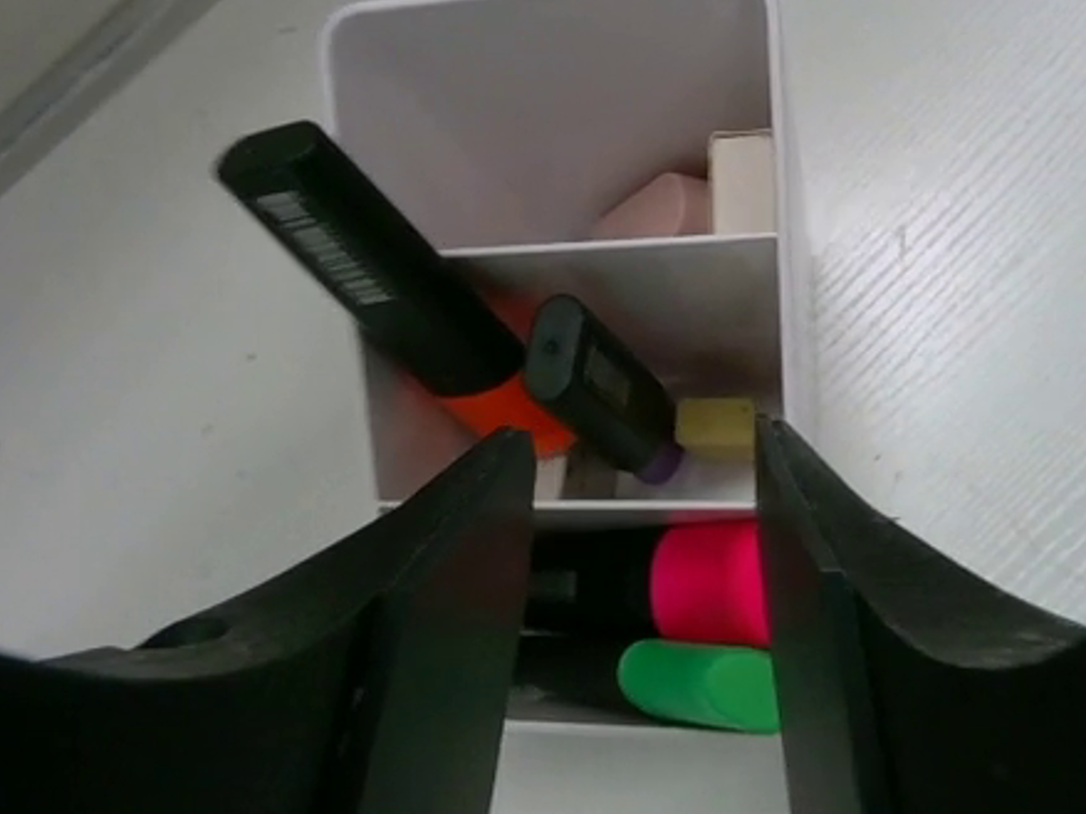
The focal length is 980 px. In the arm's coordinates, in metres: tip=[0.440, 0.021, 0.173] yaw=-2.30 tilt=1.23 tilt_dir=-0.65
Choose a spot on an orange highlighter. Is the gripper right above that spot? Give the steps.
Orange highlighter: at (416, 310)
Going straight down, the gripper lands at: (724, 511)
Offset right in the picture: about -0.055 m
Offset up in the picture: about 0.038 m
Picture right, in the arm's axes = (cos(yaw), sin(yaw)) = (cos(-2.30), sin(-2.30)) = (-0.666, -0.746)
Picture up, in the arm's axes = (-sin(yaw), cos(yaw)) = (0.746, -0.666)
Move = offset right * picture right + offset up * picture up = -0.055 * (-0.666, -0.746) + 0.038 * (0.746, -0.666) = (0.065, 0.016) m
Target = tip + move = (0.440, 0.021) + (0.065, 0.016) = (0.505, 0.037) m
Length of the move = sqrt(0.065^2 + 0.016^2) = 0.067 m
Lined up (within 0.02 m)? 0.067 >= 0.02, so no
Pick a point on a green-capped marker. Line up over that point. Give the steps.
Green-capped marker: at (676, 681)
Going straight down, the gripper lands at: (724, 511)
Offset right in the picture: about -0.013 m
Offset up in the picture: about -0.034 m
Picture right, in the arm's axes = (cos(yaw), sin(yaw)) = (cos(-2.30), sin(-2.30)) = (-0.666, -0.746)
Picture up, in the arm's axes = (-sin(yaw), cos(yaw)) = (0.746, -0.666)
Move = offset right * picture right + offset up * picture up = -0.013 * (-0.666, -0.746) + (-0.034) * (0.746, -0.666) = (-0.017, 0.032) m
Target = tip + move = (0.440, 0.021) + (-0.017, 0.032) = (0.423, 0.053) m
Length of the move = sqrt((-0.017)^2 + 0.032^2) = 0.036 m
Already lined up (within 0.02 m)? 0.036 >= 0.02, so no
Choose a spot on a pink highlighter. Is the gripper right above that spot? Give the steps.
Pink highlighter: at (681, 582)
Going straight down, the gripper lands at: (724, 511)
Offset right in the picture: about -0.013 m
Offset up in the picture: about -0.013 m
Picture right, in the arm's axes = (cos(yaw), sin(yaw)) = (cos(-2.30), sin(-2.30)) = (-0.666, -0.746)
Picture up, in the arm's axes = (-sin(yaw), cos(yaw)) = (0.746, -0.666)
Move = offset right * picture right + offset up * picture up = -0.013 * (-0.666, -0.746) + (-0.013) * (0.746, -0.666) = (-0.001, 0.018) m
Target = tip + move = (0.440, 0.021) + (-0.001, 0.018) = (0.439, 0.039) m
Length of the move = sqrt((-0.001)^2 + 0.018^2) = 0.018 m
Lined up (within 0.02 m)? 0.018 < 0.02, so yes
